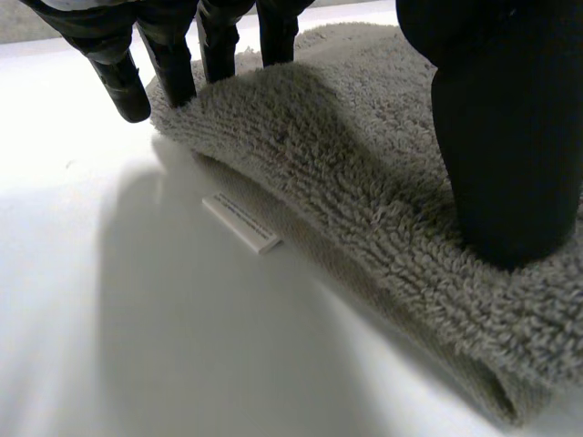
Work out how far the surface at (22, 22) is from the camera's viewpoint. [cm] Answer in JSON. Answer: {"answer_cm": 54.9}
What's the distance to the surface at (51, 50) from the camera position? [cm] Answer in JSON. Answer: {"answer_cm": 47.8}
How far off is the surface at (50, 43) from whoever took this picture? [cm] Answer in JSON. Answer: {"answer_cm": 53.2}
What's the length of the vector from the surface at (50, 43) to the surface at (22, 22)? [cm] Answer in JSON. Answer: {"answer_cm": 6.9}
